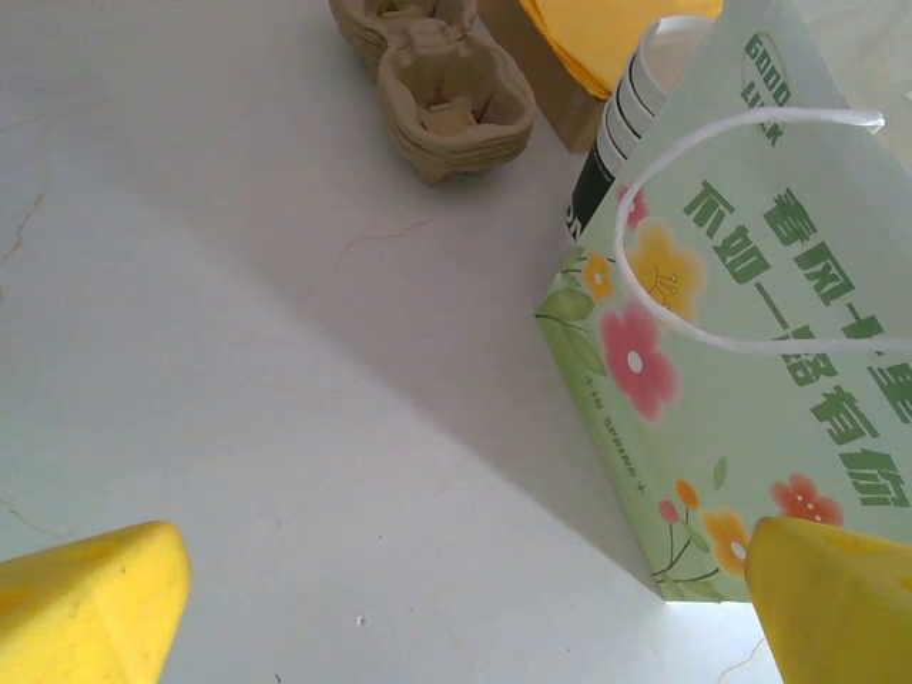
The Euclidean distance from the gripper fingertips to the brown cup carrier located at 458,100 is 41.2 centimeters.
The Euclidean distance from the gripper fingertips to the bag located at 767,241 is 17.6 centimeters.
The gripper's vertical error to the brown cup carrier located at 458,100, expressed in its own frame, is 5.2 centimeters up.
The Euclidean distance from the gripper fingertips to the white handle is 18.2 centimeters.
